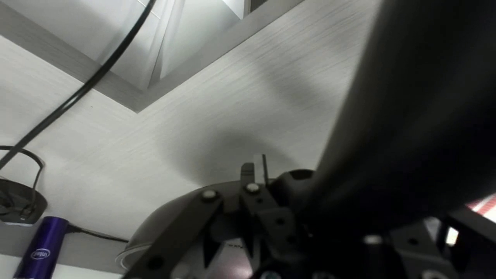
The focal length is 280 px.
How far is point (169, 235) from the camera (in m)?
0.09
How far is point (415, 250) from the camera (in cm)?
8.3
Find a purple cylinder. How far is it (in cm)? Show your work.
Pixel: (42, 248)
Endpoints: (30, 244), (57, 257)
Span in the image = sqrt((57 - 30)^2 + (257 - 244)^2) = 30 px
Real span ≈ 7.7 cm
Depth = focal length * real span / span in the image = 280 * 7.7 / 30 = 71.9 cm
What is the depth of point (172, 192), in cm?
58.3
